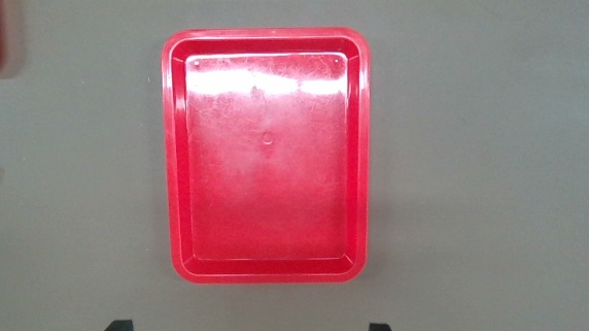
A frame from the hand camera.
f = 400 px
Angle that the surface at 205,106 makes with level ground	0°
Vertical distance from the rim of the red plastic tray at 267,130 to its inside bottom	0.030 m
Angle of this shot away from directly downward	5°
